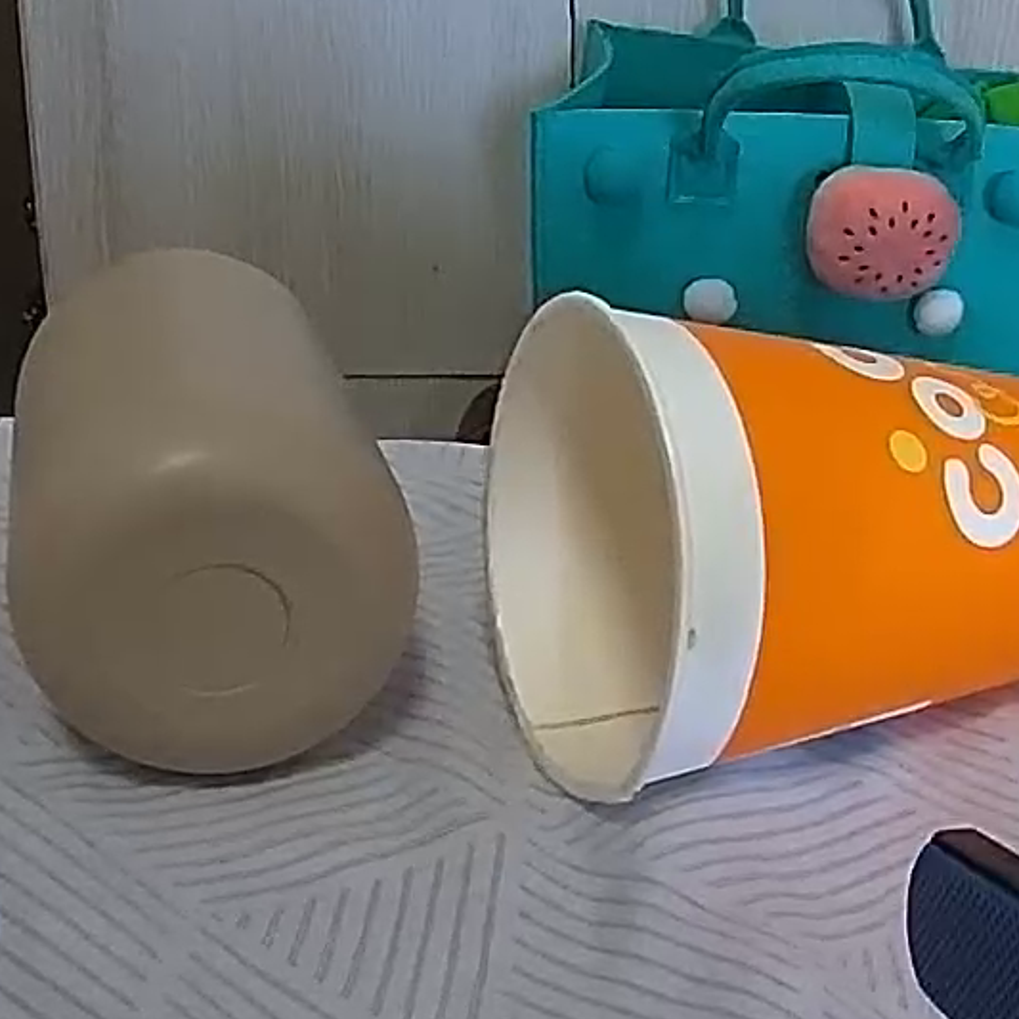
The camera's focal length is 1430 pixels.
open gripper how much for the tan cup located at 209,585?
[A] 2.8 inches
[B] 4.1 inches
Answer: [A]
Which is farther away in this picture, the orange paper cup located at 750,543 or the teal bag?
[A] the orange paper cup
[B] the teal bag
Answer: [B]
